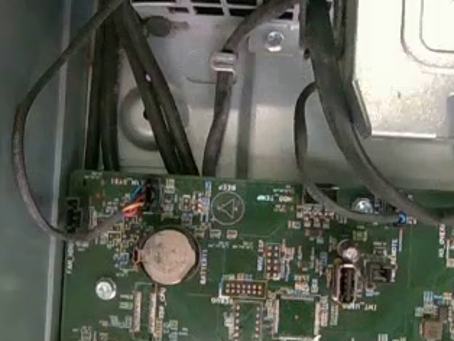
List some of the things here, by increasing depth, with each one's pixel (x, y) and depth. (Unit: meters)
- black cable: [301, 146], 0.208 m
- silver coin cell battery: [166, 256], 0.209 m
- black cable: [138, 48], 0.220 m
- black cable: [164, 140], 0.224 m
- silver metal bracket: [224, 61], 0.226 m
- black cable: [110, 64], 0.228 m

